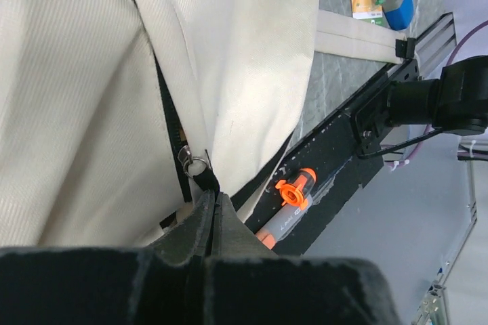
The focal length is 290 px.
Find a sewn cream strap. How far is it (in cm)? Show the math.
Location: (350, 37)
Edges: (356, 57), (363, 21)
Apparent size = sqrt((363 - 356)^2 + (57 - 21)^2) = 37 px
Physical size ≈ 5.0 cm
Depth = focal length * physical size / apparent size = 290 * 5.0 / 37 = 39.2 cm
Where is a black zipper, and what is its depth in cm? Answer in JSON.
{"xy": [172, 118], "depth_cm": 14.4}
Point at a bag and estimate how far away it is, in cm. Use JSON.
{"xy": [38, 57], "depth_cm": 9.7}
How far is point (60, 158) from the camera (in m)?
0.118
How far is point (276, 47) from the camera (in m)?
0.235
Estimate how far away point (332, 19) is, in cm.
35.4
